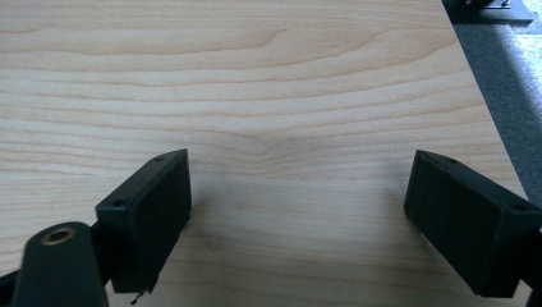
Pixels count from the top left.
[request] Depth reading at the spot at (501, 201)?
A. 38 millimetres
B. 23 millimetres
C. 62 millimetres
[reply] C
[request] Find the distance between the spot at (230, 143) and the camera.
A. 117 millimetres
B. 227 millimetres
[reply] A
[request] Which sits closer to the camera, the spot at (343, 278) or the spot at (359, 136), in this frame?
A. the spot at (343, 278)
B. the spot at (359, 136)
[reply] A
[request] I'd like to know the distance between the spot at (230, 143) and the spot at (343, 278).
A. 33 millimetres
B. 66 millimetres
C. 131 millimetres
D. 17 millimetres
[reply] B
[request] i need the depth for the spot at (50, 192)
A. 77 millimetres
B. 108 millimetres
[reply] B
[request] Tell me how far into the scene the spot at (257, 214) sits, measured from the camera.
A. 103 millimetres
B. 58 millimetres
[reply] A
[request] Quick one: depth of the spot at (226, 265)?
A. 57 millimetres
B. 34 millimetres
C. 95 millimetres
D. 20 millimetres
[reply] C
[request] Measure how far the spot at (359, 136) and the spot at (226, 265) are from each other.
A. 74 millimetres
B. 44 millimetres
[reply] A
